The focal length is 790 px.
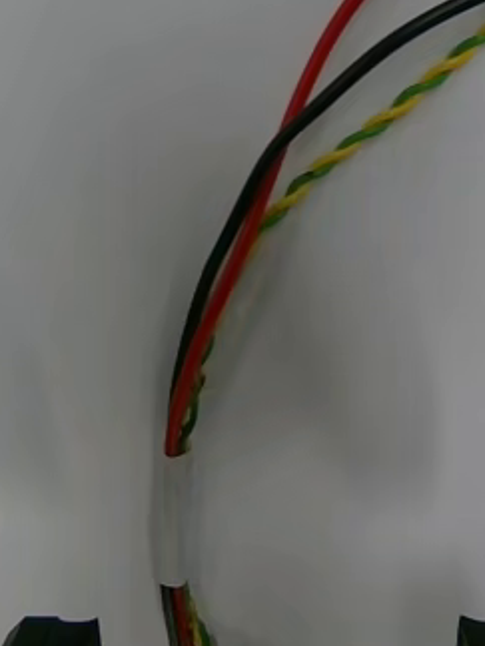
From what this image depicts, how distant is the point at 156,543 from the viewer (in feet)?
0.420

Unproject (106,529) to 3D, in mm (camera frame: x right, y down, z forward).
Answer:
(-21, 32, 127)

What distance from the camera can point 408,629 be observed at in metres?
0.133

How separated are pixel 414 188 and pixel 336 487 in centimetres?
4.8

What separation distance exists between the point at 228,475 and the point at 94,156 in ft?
0.170

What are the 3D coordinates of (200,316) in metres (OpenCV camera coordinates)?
(-0.006, -0.001, 0.109)

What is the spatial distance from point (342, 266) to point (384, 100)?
0.023 metres

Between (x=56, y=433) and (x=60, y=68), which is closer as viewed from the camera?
(x=60, y=68)

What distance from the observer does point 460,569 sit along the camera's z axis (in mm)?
127

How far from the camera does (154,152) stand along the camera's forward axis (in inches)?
3.99

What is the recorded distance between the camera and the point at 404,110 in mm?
96

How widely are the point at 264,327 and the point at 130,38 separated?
43 mm

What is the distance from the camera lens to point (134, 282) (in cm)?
10.9

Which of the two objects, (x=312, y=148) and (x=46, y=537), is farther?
(x=46, y=537)

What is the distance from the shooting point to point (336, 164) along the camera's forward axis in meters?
0.100

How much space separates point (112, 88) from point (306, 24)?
0.026 metres

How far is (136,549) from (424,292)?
62 mm

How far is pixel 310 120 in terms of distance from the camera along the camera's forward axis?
9.5cm

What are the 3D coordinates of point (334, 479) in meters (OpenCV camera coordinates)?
(0.014, 0.024, 0.121)

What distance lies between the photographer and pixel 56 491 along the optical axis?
125 mm

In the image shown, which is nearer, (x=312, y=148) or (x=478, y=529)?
(x=312, y=148)
